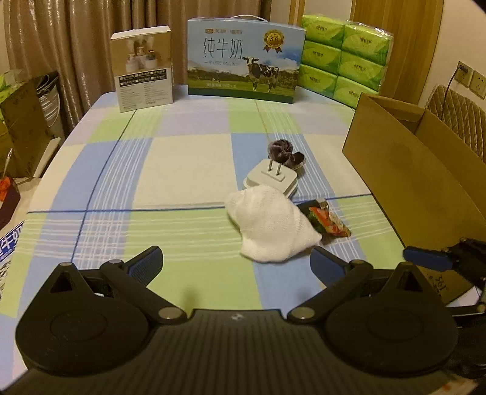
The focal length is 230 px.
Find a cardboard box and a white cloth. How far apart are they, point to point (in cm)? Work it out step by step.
Cardboard box: pixel (426, 179), depth ≈ 20.8 cm
White cloth: pixel (275, 231), depth ≈ 22.7 cm
Offset across the image ≈ 20.3 cm
Depth offset = 22.7 − 20.8 = 1.9 cm
Total distance = √(offset across the image² + depth offset²) = √(20.3² + 1.9²) = 20.4 cm
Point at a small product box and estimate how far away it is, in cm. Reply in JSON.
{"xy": [140, 52], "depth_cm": 37.4}
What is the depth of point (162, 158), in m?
0.349
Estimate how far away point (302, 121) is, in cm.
47.0
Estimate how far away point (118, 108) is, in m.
0.472
